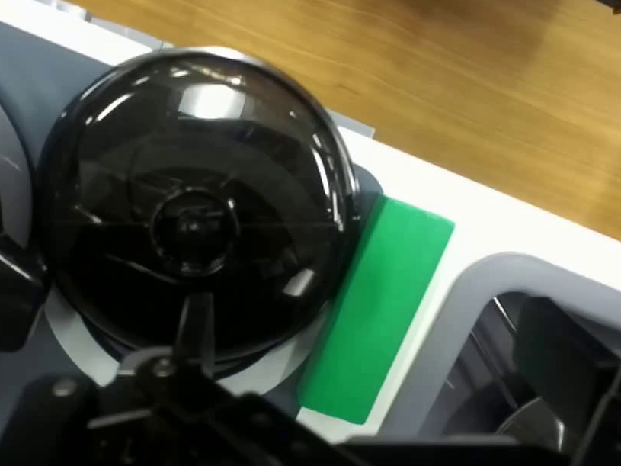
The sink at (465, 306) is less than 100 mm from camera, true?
no

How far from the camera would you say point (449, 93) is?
738 mm

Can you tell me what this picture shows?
It shows a toy-like kitchen setup seen from above, with a shiny dark round lid, a green block and a grey basin on a white surface.

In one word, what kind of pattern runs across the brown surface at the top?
Woodgrain

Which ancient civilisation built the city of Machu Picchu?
The Inca built Machu Picchu.

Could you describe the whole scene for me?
A glossy dark lid with a round knob sits on the left of a white and grey unit, with a plain green block leaning beside it. To the right is a grey-rimmed basin with dark and metallic items inside, and a brown wooden surface lies behind the unit. Parts of a black gripper reach in along the bottom edge.

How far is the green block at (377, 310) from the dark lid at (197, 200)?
80 mm

